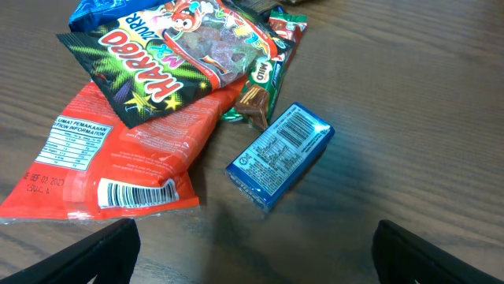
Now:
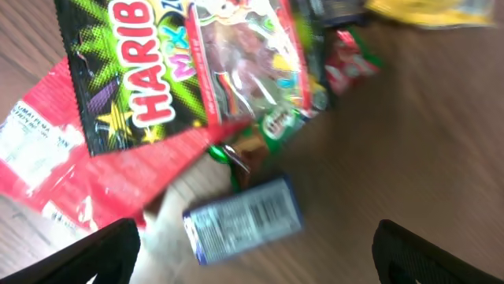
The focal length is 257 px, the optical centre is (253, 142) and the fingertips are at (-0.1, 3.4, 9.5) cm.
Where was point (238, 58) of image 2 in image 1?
[210, 44]
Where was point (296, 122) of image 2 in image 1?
[274, 66]
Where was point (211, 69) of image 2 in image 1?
[195, 57]
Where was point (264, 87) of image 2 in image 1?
[237, 50]
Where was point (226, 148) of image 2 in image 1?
[234, 108]
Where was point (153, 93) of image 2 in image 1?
[161, 80]
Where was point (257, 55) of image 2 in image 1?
[221, 34]
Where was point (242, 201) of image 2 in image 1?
[270, 132]
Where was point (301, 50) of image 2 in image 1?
[248, 20]
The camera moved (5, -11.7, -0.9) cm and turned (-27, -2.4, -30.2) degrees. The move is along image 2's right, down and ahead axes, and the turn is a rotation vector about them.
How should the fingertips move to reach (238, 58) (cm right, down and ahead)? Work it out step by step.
Match in image 1: (210, 44)
Lens distortion: small
Without the rotation = (210, 44) rotated by (27, 2.4, 30.2) degrees = (323, -146)
Shift in y = -146 - 58 = -204 px
Pixels from centre = -146 - 142 = -288 px
Depth = (focal length * move down - pixels from centre * move ahead) / shift = (257 * (-11.7) - (-288) * (-0.9)) / (-204) = (-3006.9 - 259.2) / (-204) = -3266.1 / (-204) = 16.0 cm
Right of the camera = (x - centre x) * depth / focal length = (238 - 253) * 16.0 / 257 = -0.9 cm
Down from the camera = (y - centre y) * depth / focal length = (58 - 142) * 16.0 / 257 = -5.2 cm
From the fingertips = (right, down, depth) - fingertips = (-0.9, -5.2, 16.0) - (-0.1, 3.4, 9.5) = (-0.8, -8.6, 6.5) cm
Between the fingers? no
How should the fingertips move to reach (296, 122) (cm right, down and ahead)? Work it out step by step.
Match in image 1: (274, 66)
Lens distortion: small
Without the rotation = (274, 66) rotated by (27, 2.4, 30.2) degrees = (376, -61)
Shift in y = -61 - 122 = -183 px
Pixels from centre = -61 - 142 = -203 px
Depth = (focal length * move down - pixels from centre * move ahead) / shift = (257 * (-11.7) - (-203) * (-0.9)) / (-183) = (-3006.9 - 182.7) / (-183) = -3189.6 / (-183) = 17.4 cm
Right of the camera = (x - centre x) * depth / focal length = (296 - 253) * 17.4 / 257 = 2.9 cm
Down from the camera = (y - centre y) * depth / focal length = (122 - 142) * 17.4 / 257 = -1.4 cm
From the fingertips = (right, down, depth) - fingertips = (2.9, -1.4, 17.4) - (-0.1, 3.4, 9.5) = (3.0, -4.8, 7.9) cm
Between the fingers? no
